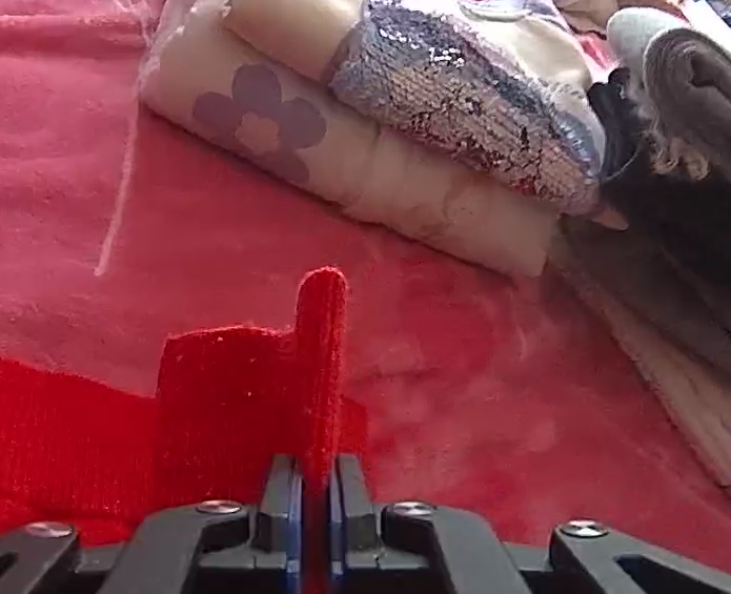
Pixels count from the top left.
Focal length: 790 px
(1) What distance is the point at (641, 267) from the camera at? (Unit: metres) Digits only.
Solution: 0.379
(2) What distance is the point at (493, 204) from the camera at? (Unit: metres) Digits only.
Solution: 0.350
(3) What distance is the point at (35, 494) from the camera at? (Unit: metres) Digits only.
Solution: 0.183
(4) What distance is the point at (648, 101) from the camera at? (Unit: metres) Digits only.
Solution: 0.329
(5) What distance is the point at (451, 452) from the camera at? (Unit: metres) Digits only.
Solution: 0.287
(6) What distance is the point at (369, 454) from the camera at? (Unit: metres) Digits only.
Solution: 0.264
